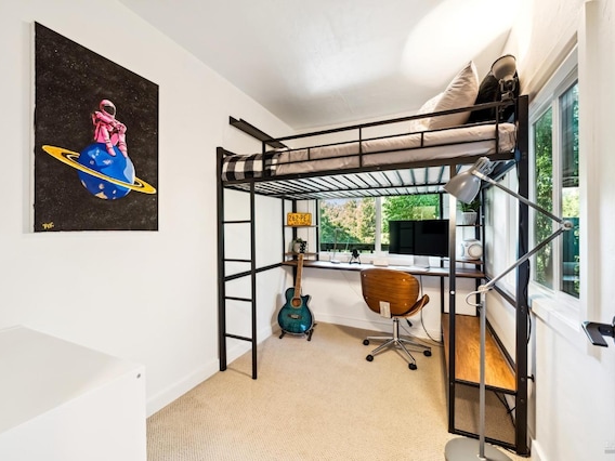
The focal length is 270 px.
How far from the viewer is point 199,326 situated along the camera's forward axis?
2.18 m

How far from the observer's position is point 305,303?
10.4 ft

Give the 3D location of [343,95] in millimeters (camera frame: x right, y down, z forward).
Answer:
(365, -1385, 2811)

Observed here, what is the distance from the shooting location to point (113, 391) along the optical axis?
0.70m

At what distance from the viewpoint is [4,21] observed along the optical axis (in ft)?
3.73

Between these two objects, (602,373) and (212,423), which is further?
(212,423)

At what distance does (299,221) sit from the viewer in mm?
3510

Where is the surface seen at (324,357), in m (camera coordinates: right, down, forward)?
(0.16, 1.24, 2.66)

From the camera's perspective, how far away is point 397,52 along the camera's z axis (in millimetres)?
2139

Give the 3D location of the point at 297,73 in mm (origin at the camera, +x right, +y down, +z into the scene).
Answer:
(-95, -1369, 2359)

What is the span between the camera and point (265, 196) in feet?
10.4

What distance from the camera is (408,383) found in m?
2.23

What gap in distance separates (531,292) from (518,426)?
762mm

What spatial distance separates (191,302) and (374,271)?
64.8 inches

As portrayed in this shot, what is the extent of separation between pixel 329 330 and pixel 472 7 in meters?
3.16

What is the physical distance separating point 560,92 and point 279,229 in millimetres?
2728

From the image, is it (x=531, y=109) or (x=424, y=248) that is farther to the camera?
(x=424, y=248)

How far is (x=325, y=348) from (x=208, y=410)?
132cm

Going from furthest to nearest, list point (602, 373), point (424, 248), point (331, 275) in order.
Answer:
1. point (331, 275)
2. point (424, 248)
3. point (602, 373)

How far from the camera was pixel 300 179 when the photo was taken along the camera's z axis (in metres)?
2.16

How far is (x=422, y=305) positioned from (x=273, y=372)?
148cm

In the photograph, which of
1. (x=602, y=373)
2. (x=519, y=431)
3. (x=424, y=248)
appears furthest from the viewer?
(x=424, y=248)

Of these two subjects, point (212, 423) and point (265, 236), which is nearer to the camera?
point (212, 423)
